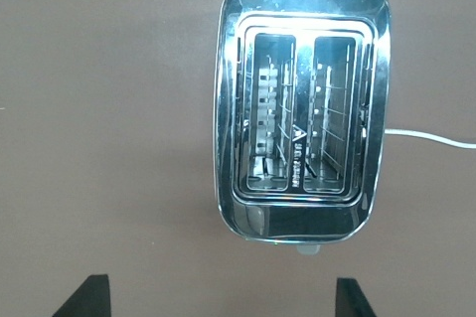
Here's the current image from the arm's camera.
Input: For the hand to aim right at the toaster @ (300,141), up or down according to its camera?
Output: up
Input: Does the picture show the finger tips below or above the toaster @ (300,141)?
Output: below
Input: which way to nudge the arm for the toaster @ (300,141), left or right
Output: right
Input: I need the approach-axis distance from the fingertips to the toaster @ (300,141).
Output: about 19.0 centimeters
